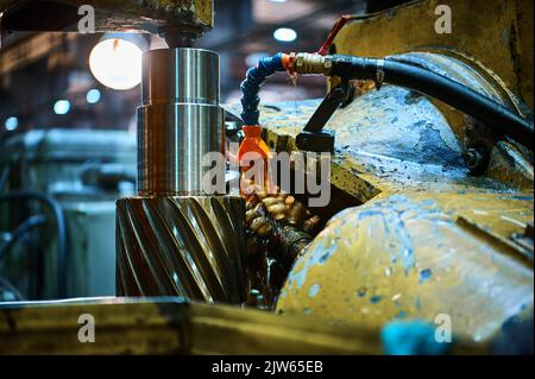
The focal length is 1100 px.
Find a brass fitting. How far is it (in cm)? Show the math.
Location: (313, 63)
Opposite edges: (295, 62), (332, 64)
Size in the image = √((332 − 295)² + (64 − 62)²) = 37 px
Physical size ≈ 5.1 cm
Depth = focal length × physical size ÷ size in the image = 1100 × 5.1 ÷ 37 = 151.6 cm
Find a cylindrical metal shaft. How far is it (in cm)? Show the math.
Location: (176, 191)
Opposite edges: (176, 49), (183, 296)
Size in the image = √((183 − 176)² + (296 − 49)²) = 247 px
Physical size ≈ 35.0 cm
Depth = focal length × physical size ÷ size in the image = 1100 × 35.0 ÷ 247 = 155.9 cm
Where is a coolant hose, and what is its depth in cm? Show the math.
Location: (252, 106)
Opposite edges: (244, 169), (265, 57)
Size in the image = √((265 − 244)² + (169 − 57)²) = 114 px
Physical size ≈ 17.6 cm
Depth = focal length × physical size ÷ size in the image = 1100 × 17.6 ÷ 114 = 169.8 cm
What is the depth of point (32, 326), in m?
1.180
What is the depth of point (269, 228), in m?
1.691
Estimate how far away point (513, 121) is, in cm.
140.2
